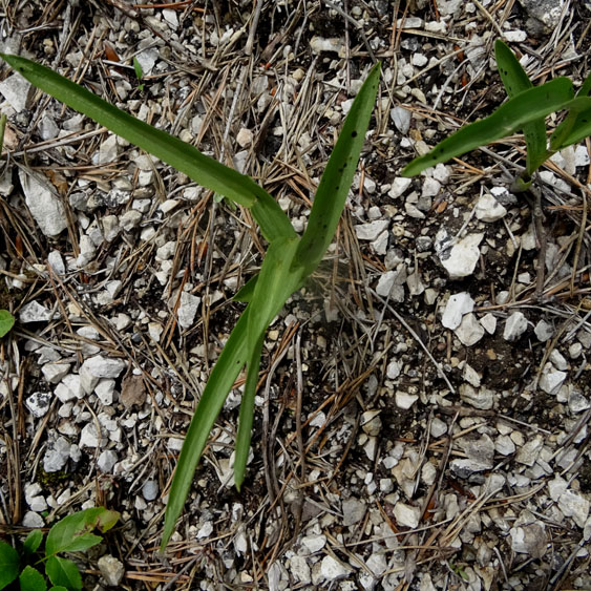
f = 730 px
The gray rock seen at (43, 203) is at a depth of 12.5 in.
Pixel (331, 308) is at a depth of 11.8 in.
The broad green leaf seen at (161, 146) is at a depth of 9.8 in.
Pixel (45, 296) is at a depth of 12.6 in.
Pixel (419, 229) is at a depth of 11.8 in.
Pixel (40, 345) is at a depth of 12.6 in.
